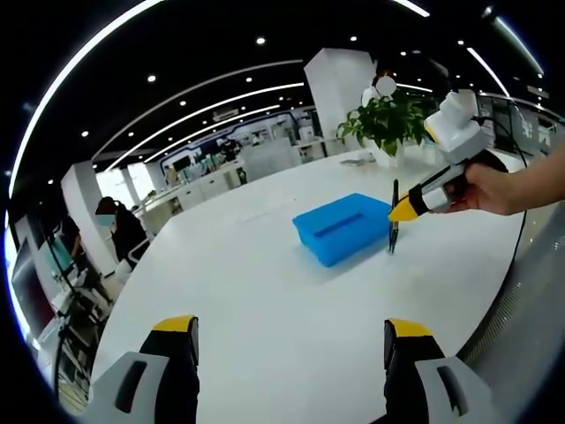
The actual distance between the surface at <392, 261> and the surface at <377, 367> is close to 0.178 metres.
The camera's distance to the surface at <392, 261> comes out to 0.274 metres.
Of the surface at <269, 110> and the surface at <354, 291>, the more remote from the camera is the surface at <269, 110>.
The distance from the surface at <354, 291> to the surface at <308, 207> is 0.338 metres.
